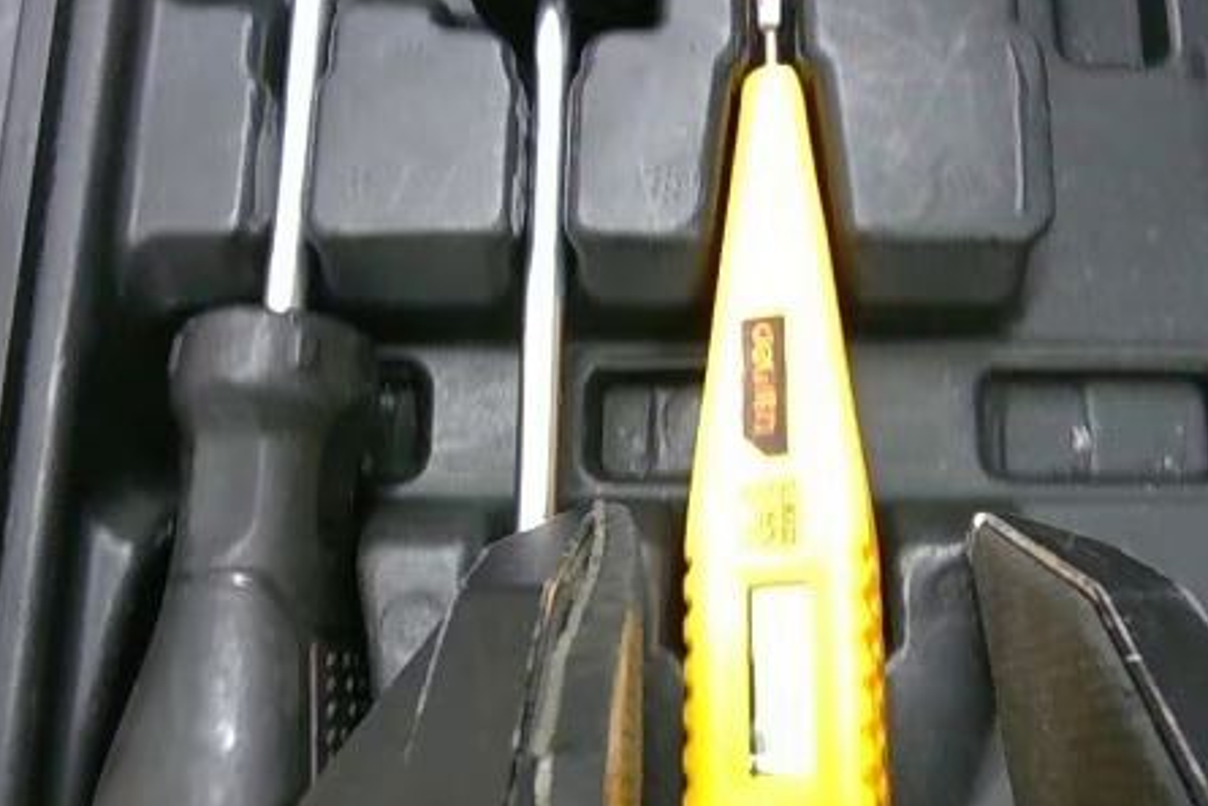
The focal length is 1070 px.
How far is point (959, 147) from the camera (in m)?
0.103
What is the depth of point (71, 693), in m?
0.093
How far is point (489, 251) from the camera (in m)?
0.104
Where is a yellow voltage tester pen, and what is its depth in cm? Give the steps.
Location: (775, 365)
Opposite edges: (688, 545), (875, 545)
Apparent span = 875 − 688 = 187 px
Actual span ≈ 1.7 cm
Distance = focal length × actual span ÷ apparent span = 1070 × 1.7 ÷ 187 = 9.7 cm
